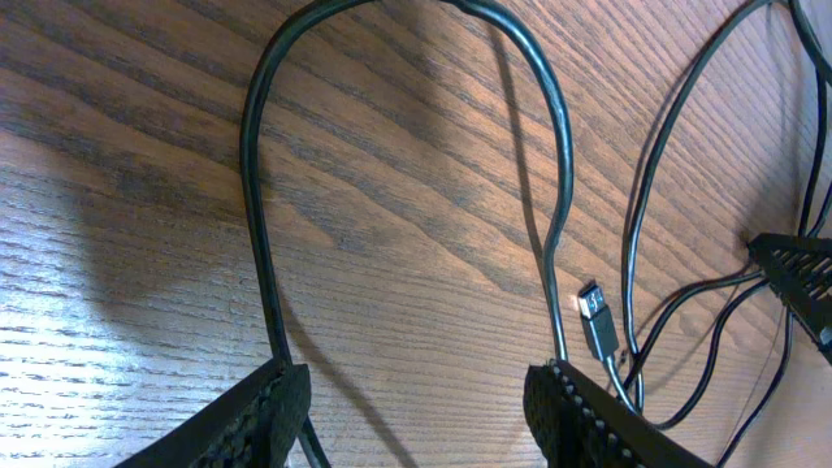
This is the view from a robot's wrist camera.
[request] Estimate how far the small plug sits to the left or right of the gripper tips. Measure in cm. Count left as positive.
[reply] -9.1
